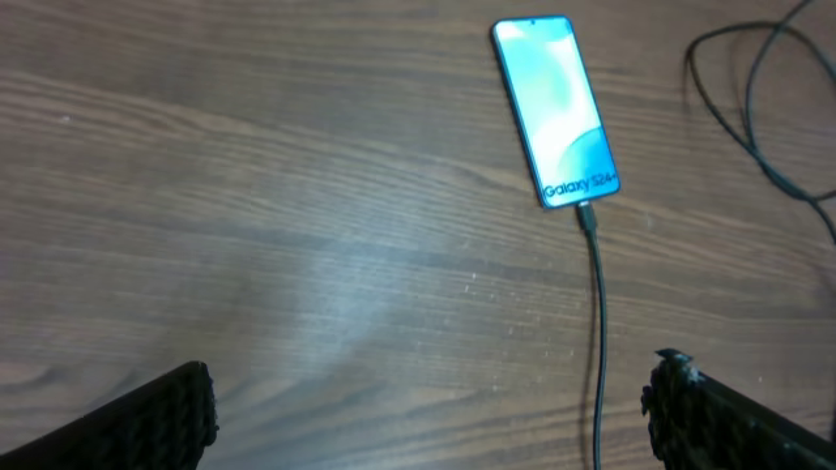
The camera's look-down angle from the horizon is 71 deg.
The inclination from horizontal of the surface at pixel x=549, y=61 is 1 deg.
